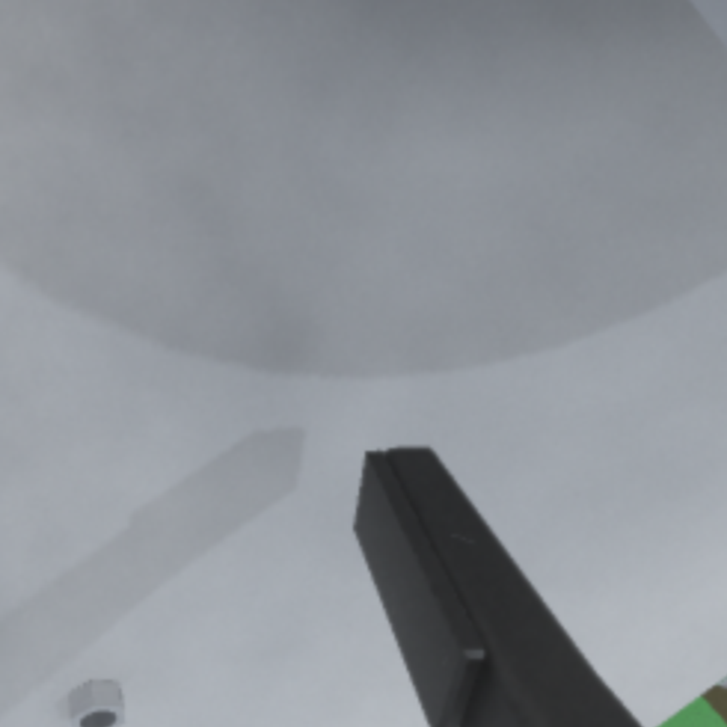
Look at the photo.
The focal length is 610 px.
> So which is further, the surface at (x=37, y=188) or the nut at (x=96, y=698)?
nut at (x=96, y=698)
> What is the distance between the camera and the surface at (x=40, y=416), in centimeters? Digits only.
7.3
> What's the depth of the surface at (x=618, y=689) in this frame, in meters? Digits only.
0.201
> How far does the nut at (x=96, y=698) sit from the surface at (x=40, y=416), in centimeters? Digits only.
6.4
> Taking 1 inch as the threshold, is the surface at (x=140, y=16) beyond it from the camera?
Yes.
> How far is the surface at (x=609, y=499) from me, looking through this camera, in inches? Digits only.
5.5
